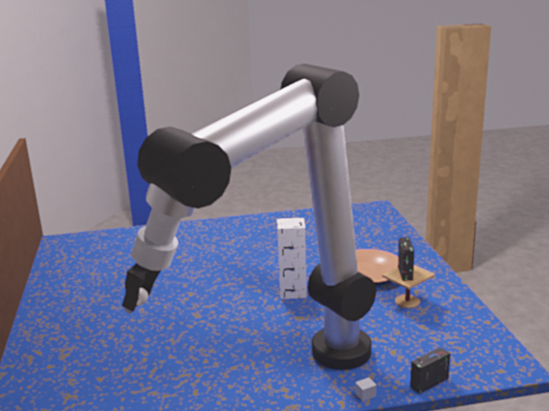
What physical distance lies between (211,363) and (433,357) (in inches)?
19.36

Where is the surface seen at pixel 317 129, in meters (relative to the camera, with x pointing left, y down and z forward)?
(-0.081, -0.143, 1.273)

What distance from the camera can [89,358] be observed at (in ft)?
5.112

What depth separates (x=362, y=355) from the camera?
1479 mm

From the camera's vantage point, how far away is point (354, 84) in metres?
1.252

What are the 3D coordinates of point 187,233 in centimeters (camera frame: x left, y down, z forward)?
(28.4, 9.0, 219.4)

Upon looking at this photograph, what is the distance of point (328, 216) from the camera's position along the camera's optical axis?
135.6 cm

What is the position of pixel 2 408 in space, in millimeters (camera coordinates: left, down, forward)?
(565, 422, 1404)

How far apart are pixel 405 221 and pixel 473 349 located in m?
0.739

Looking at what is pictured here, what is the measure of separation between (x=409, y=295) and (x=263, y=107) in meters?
0.793

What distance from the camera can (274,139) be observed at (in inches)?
45.13

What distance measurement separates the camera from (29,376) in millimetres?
1504

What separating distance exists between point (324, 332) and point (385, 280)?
0.356 m

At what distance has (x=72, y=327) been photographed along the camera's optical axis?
1.687 metres

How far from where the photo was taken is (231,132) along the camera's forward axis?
1.074 meters

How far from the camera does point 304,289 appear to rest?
176.9 centimetres

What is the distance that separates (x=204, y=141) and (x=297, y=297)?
34.33 inches

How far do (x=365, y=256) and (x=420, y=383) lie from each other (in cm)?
62.0
